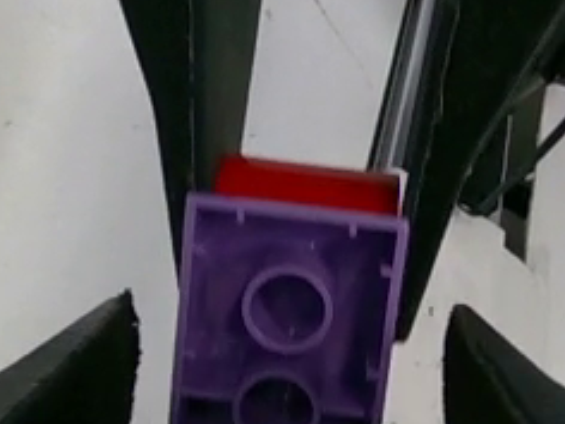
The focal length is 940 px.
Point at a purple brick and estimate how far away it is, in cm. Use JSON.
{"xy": [290, 286], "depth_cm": 13.5}
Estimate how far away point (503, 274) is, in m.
0.604
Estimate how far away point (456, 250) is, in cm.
58.3
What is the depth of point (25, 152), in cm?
46.1
